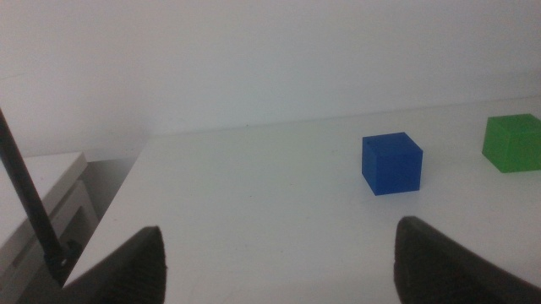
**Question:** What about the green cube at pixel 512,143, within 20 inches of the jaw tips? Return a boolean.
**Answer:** True

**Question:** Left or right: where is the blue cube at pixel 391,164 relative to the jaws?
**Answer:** right

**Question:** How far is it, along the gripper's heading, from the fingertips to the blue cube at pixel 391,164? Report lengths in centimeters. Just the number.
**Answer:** 28.7

